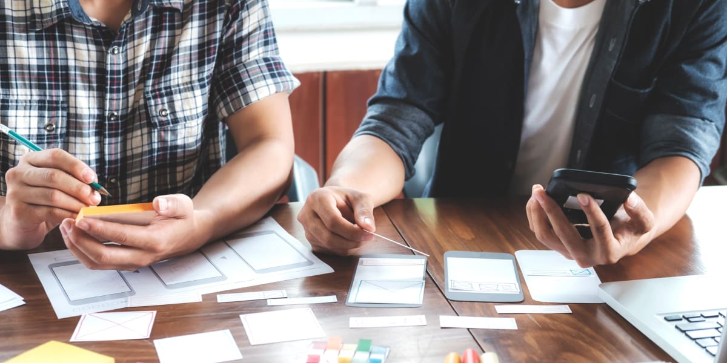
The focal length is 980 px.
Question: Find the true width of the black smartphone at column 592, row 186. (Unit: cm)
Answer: about 7.9 cm

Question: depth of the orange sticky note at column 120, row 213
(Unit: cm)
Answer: about 88.8 cm

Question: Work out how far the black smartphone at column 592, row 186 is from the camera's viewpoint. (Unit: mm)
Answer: about 872 mm

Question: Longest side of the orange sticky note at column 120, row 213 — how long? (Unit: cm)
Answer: about 7.1 cm

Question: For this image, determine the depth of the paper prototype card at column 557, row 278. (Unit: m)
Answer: about 0.924 m

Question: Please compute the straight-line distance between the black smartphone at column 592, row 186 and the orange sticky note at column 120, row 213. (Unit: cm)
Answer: about 42.5 cm

